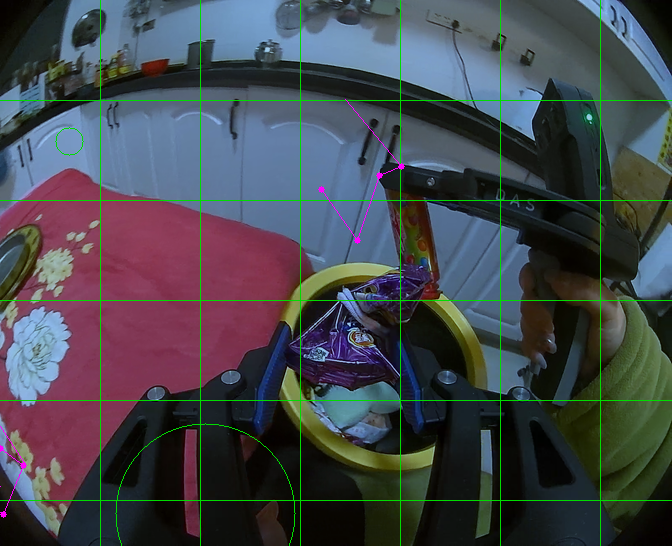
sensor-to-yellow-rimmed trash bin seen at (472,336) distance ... 0.319m
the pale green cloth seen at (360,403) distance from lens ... 0.388m
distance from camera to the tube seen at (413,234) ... 0.175m
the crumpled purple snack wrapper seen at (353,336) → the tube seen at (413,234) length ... 0.099m
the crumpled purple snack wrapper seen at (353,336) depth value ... 0.104m
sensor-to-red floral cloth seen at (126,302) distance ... 0.183m
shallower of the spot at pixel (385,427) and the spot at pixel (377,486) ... the spot at pixel (377,486)
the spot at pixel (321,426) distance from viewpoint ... 0.195m
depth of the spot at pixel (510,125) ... 0.719m
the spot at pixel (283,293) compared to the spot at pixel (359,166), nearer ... the spot at pixel (283,293)
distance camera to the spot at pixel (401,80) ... 0.873m
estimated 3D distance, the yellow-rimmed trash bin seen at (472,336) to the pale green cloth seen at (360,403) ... 0.210m
